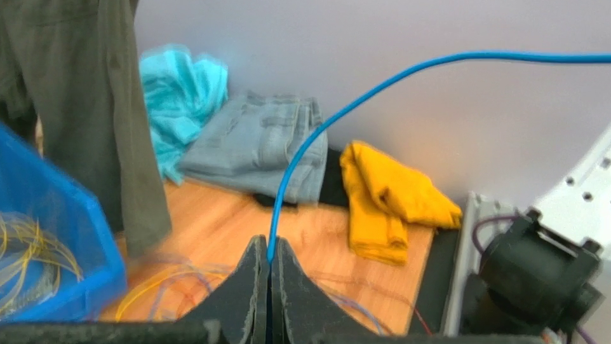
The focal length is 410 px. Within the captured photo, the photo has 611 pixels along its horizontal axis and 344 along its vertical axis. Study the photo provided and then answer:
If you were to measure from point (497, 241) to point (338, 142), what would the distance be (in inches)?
16.39

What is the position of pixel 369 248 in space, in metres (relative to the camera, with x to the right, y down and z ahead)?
(0.081, 0.098, 0.532)

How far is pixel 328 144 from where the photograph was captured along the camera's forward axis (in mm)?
758

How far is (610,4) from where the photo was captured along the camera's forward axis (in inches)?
21.58

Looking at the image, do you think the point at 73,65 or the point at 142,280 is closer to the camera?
the point at 73,65

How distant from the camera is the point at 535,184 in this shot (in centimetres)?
66.6

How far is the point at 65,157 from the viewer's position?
1.424ft

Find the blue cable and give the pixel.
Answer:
[396, 78]

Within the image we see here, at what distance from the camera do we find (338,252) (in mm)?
524

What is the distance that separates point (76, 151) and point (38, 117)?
0.188ft

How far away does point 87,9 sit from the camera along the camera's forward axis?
349 mm

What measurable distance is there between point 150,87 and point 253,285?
2.170 ft

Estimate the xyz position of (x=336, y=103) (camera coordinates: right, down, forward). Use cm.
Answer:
(5.1, -11.6, 72.8)

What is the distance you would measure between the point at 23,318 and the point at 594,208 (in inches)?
18.04

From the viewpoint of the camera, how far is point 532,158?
0.65 m

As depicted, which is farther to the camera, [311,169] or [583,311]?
[311,169]

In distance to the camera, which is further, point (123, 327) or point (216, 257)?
point (216, 257)

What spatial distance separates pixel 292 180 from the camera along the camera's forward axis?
23.19 inches
